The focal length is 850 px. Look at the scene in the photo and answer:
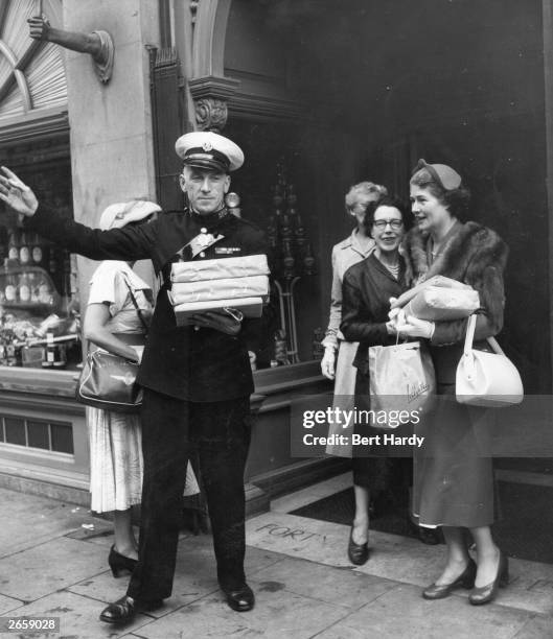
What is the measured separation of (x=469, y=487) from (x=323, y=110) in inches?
149

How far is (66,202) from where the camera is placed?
6449 mm

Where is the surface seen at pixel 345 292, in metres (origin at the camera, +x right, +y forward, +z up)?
(0.38, 4.71, 0.15)

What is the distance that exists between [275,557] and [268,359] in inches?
69.0

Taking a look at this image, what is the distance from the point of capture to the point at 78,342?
6523mm

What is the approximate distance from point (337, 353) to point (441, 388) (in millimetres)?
1588

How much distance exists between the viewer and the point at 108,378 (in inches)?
173

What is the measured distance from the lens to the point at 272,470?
6.06m

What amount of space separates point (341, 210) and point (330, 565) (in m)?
3.21

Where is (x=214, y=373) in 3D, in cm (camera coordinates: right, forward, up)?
(-29, 407, -26)

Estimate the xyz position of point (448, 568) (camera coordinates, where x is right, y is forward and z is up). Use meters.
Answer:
(0.85, 4.21, -1.23)

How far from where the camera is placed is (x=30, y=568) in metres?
4.86

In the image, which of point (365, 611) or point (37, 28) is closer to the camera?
point (365, 611)

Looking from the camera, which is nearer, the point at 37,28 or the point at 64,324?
the point at 37,28

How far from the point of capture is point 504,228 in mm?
6902

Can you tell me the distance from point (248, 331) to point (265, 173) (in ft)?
9.09

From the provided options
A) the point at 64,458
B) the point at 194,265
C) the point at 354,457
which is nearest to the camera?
the point at 194,265

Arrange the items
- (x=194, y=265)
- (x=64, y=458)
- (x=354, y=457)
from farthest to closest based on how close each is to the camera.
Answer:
1. (x=64, y=458)
2. (x=354, y=457)
3. (x=194, y=265)

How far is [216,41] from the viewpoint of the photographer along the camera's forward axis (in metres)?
5.54

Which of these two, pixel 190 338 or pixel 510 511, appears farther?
pixel 510 511

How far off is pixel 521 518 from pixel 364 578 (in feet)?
4.50

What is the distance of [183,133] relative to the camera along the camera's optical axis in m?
5.40

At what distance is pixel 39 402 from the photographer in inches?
252
